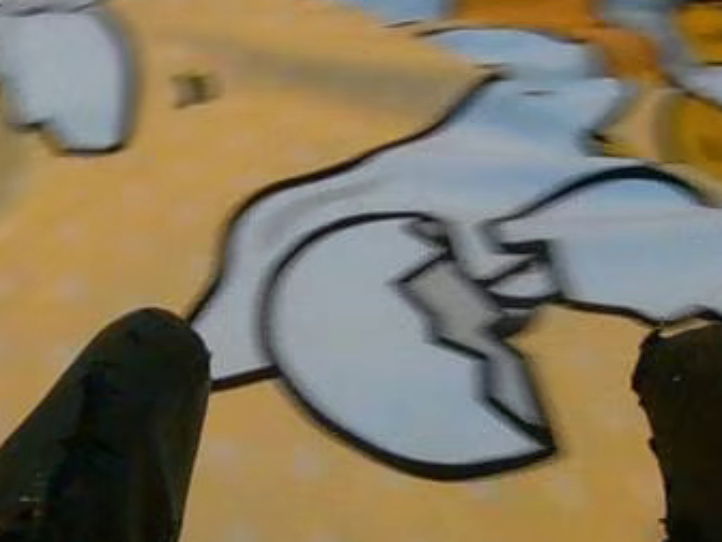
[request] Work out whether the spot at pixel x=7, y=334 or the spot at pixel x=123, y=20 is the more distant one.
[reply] The spot at pixel x=123, y=20 sits farther back.
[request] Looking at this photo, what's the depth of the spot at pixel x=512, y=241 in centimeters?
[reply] Looks like 33.2 centimeters.
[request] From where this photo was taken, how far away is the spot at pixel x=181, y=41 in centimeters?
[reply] It's 41.6 centimeters away.
